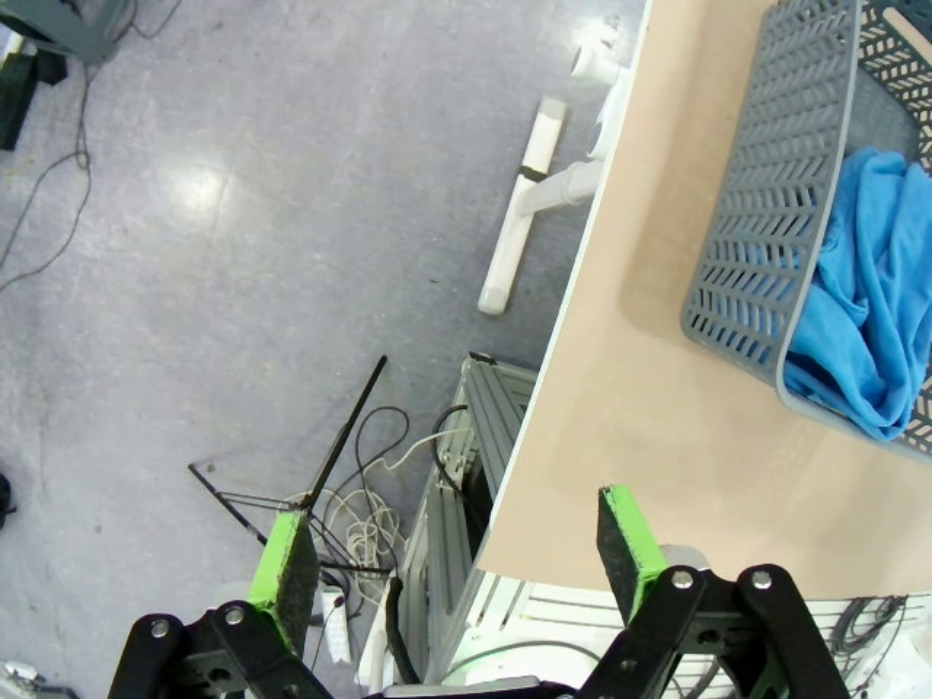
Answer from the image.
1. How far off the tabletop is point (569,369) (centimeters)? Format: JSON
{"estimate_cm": 0.0}
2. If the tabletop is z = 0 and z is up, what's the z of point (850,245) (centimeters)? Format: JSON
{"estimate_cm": 8.4}
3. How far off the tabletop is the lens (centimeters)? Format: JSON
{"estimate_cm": 32.9}
